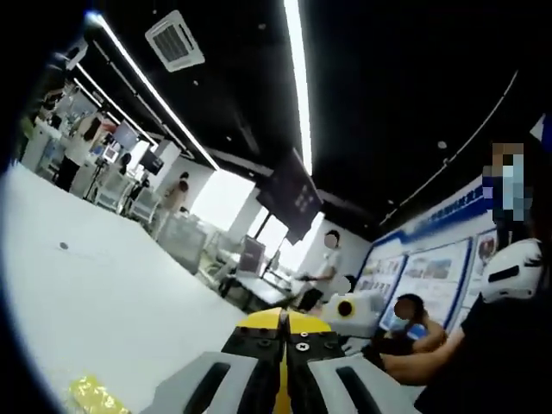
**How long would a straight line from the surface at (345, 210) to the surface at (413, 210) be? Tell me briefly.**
Looks like 1.61 m.

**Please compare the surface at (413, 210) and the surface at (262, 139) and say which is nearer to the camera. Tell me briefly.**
The surface at (413, 210), it seems.

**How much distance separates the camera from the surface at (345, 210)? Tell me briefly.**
Approximately 3.92 m.

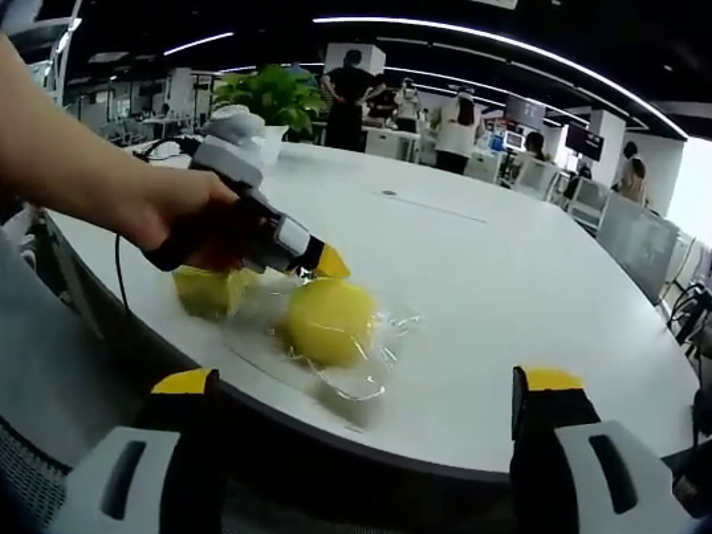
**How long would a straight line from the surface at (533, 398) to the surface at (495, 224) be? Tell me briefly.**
Looks like 0.61 m.

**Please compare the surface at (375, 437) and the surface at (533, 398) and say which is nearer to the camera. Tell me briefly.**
The surface at (533, 398), it seems.

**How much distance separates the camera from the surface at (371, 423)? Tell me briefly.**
Approximately 0.19 m.

